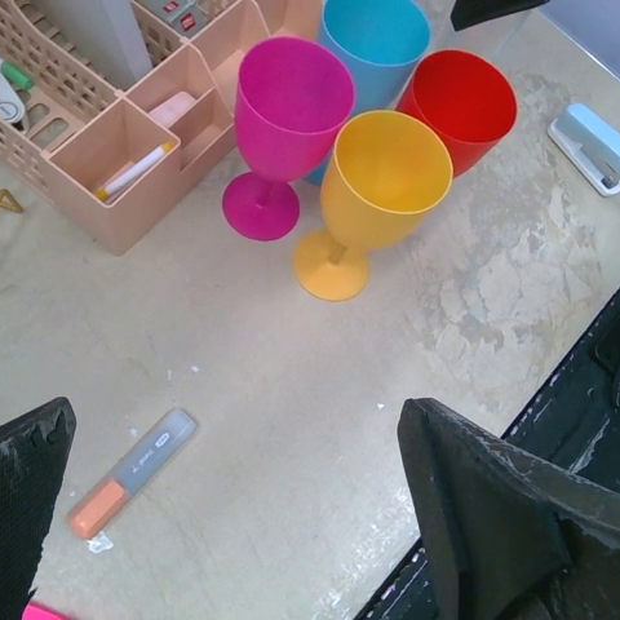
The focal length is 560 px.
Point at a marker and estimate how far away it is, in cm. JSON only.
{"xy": [149, 455], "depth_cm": 43.0}
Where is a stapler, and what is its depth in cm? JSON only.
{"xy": [605, 155], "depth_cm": 58.7}
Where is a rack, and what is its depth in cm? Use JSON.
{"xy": [92, 132], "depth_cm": 43.8}
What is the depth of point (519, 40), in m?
0.672
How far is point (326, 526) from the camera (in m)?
0.448
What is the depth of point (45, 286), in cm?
47.3
